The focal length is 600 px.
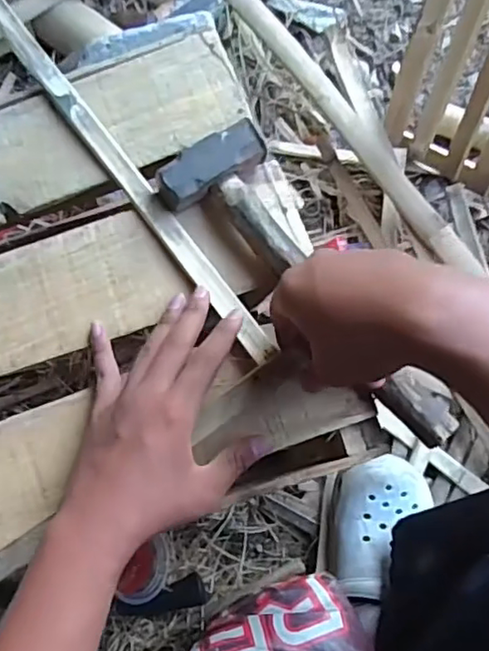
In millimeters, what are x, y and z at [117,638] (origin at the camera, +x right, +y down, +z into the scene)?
(-143, 355, 640)

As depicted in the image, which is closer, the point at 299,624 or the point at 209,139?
the point at 209,139

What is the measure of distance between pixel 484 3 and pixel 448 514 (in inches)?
20.42

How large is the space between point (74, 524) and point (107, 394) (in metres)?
0.103

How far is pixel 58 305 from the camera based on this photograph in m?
0.452

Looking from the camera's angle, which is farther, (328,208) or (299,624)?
(328,208)

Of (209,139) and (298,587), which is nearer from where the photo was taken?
(209,139)

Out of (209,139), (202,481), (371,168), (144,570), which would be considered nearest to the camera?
(202,481)

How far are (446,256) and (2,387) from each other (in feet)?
1.931

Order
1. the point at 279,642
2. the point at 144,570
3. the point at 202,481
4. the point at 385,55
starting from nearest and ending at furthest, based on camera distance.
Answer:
1. the point at 202,481
2. the point at 279,642
3. the point at 144,570
4. the point at 385,55

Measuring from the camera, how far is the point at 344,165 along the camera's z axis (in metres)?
0.855

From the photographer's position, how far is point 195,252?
18.07 inches

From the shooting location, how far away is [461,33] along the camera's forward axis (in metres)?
0.719

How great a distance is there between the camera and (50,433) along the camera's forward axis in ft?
1.417

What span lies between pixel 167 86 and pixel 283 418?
280mm

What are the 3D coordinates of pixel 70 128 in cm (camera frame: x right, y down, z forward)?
(-14.0, -15.5, 47.7)

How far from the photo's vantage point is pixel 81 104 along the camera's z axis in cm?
48.0

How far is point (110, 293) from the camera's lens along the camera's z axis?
0.453 m

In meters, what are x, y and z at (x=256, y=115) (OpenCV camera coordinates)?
(0.013, -0.295, 0.886)

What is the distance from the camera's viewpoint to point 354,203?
842 mm

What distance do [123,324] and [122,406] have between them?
3.08 inches

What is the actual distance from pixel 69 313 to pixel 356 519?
406 mm

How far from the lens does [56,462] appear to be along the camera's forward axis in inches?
16.81
